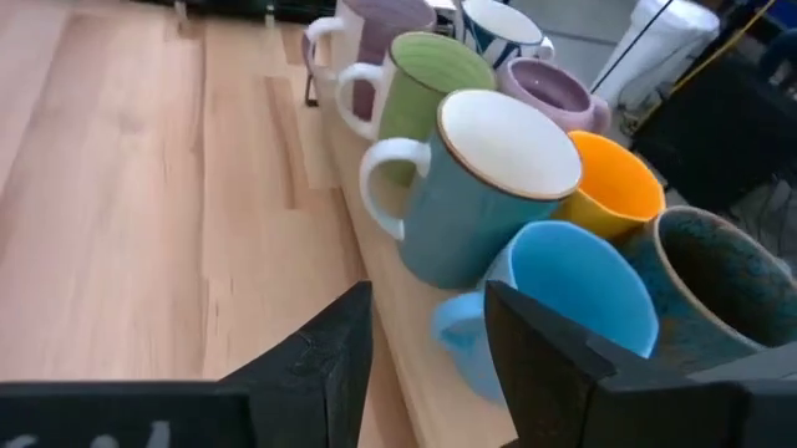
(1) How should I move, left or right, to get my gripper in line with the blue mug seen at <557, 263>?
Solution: right
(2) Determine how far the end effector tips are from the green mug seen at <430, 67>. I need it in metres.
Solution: 0.247 m
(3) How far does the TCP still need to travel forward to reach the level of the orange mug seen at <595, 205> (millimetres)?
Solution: 155 mm
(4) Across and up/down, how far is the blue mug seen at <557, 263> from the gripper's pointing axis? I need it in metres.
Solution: 0.090 m to the right; 0.054 m down
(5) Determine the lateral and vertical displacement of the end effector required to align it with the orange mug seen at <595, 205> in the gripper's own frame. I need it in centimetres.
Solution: 12.0 cm to the right; 2.4 cm down
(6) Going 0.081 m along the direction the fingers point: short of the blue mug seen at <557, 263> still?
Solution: yes
